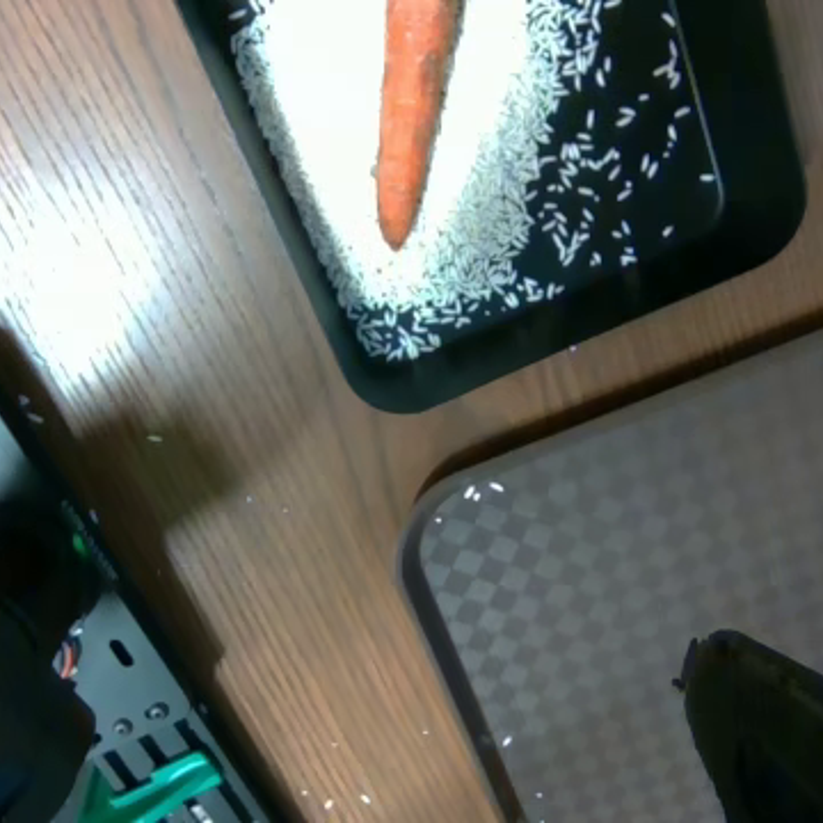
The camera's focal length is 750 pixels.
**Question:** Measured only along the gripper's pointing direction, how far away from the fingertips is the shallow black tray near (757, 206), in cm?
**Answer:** 23.2

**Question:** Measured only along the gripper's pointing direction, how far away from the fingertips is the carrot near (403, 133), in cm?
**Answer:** 22.7

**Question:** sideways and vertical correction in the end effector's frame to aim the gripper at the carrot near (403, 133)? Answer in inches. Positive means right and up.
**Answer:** +1.0, +1.7

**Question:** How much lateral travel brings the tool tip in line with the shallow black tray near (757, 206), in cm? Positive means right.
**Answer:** +17.0

